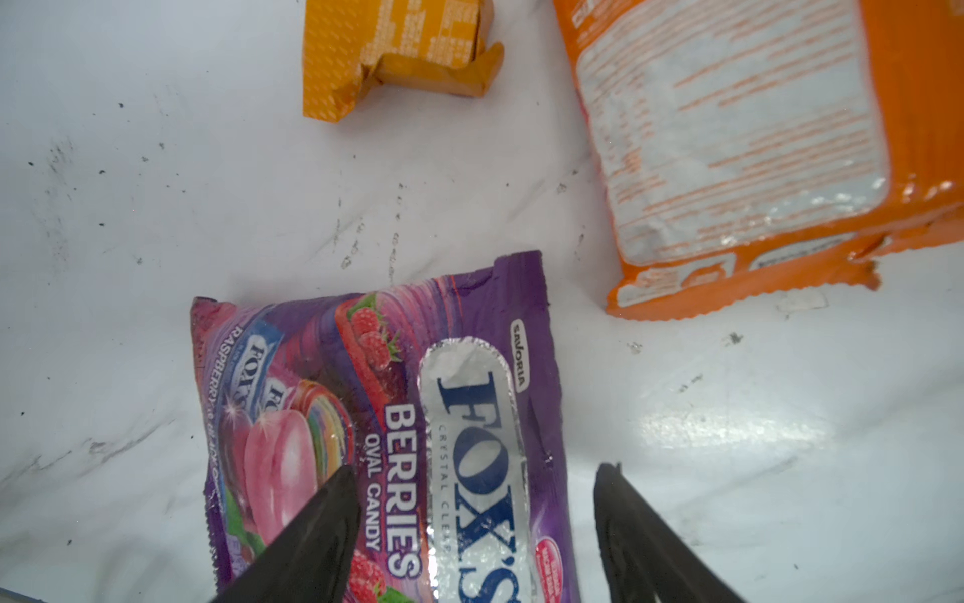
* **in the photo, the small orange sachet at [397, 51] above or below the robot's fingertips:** Above.
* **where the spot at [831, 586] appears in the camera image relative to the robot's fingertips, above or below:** Below.
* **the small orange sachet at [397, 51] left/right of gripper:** Left.
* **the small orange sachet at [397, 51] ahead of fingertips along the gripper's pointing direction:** 3.1 in.
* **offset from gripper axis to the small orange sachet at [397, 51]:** Left: 1.0 in, up: 4.1 in.
